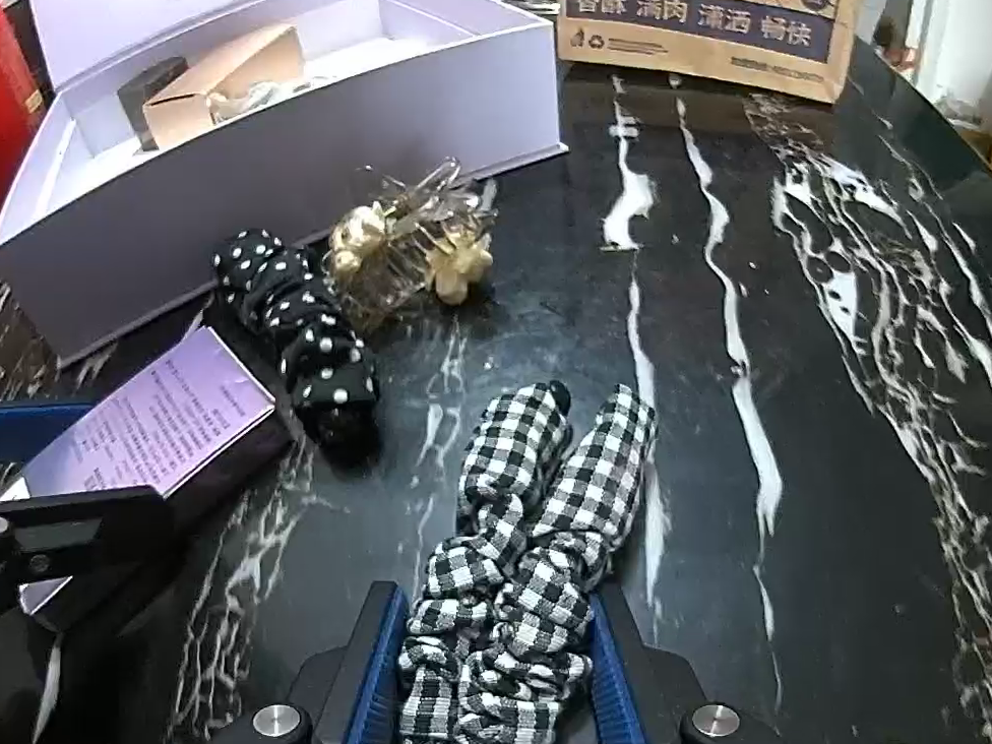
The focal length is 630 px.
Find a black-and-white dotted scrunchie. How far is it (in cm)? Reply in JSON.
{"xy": [274, 289], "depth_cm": 17.1}
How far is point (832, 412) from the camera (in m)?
0.154
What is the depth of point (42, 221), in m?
0.159
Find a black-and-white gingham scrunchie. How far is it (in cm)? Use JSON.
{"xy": [495, 661], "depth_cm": 9.9}
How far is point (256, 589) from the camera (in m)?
0.141
